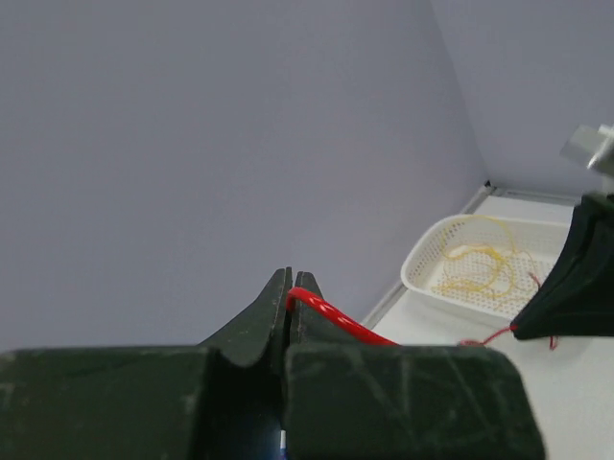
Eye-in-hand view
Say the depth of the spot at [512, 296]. 748 millimetres
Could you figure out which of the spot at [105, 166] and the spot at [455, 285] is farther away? The spot at [455, 285]
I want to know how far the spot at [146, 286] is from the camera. 627 millimetres
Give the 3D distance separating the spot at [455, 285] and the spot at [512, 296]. 124 millimetres
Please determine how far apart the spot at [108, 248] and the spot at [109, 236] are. 20 millimetres
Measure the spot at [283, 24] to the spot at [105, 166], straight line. 383 millimetres
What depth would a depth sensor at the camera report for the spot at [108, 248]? 582 millimetres
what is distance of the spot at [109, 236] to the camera 579 millimetres
